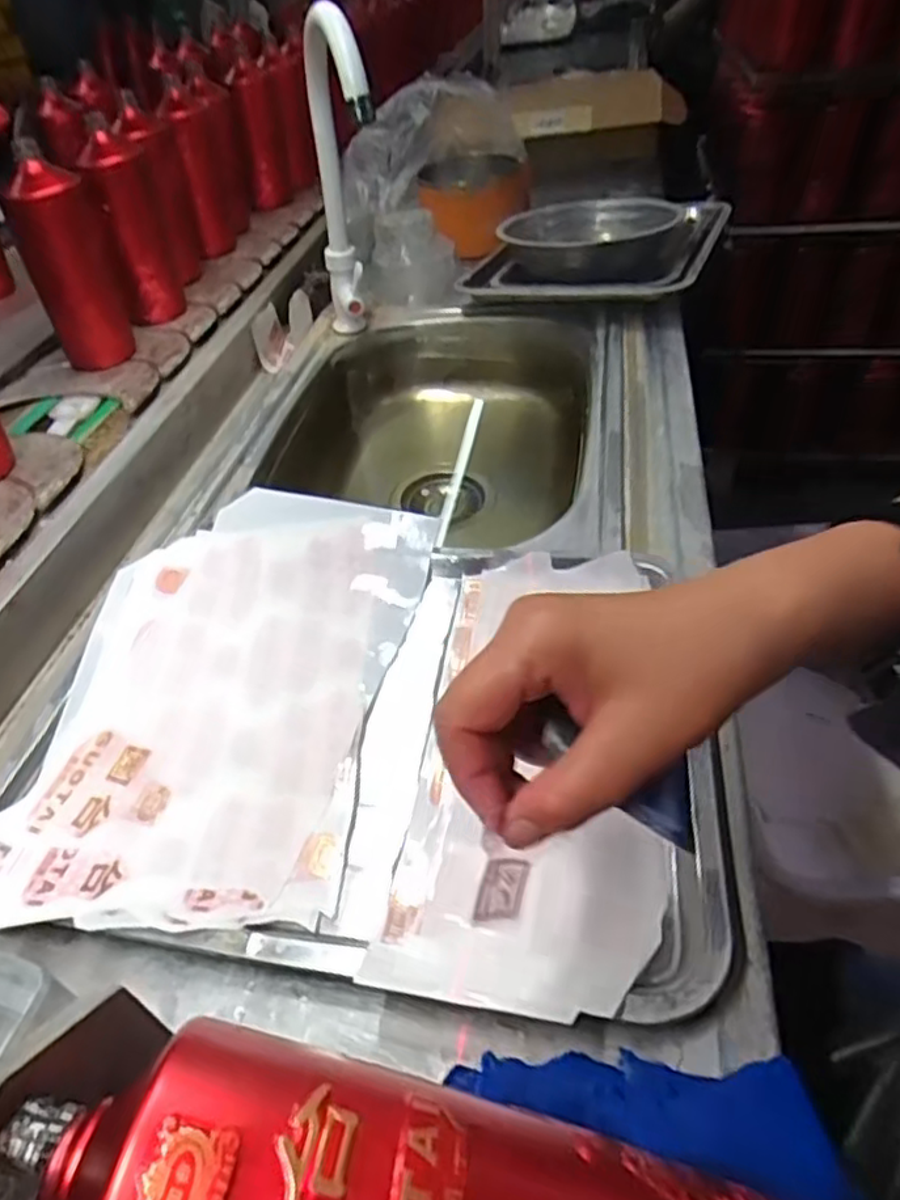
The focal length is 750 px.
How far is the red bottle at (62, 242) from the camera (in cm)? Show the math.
Opposite edges: (21, 140), (106, 370)
Real span ≈ 25.4 cm
Apparent span = √((106 - 21)² + (370 - 140)²) = 245 px
Distance = focal length × real span / apparent span = 750 × 25.4 / 245 = 77.8 cm
